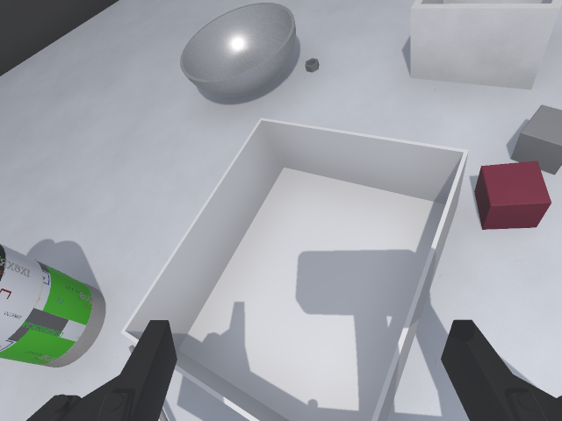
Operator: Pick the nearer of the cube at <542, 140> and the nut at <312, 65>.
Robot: cube
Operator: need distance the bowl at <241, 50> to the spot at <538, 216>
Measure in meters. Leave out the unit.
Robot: 0.339
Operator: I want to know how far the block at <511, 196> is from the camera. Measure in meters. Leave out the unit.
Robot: 0.199
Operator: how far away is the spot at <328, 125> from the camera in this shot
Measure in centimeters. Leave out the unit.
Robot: 31.3
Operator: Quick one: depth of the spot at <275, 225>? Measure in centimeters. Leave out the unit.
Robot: 27.0
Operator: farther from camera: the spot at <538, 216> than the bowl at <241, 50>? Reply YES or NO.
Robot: NO
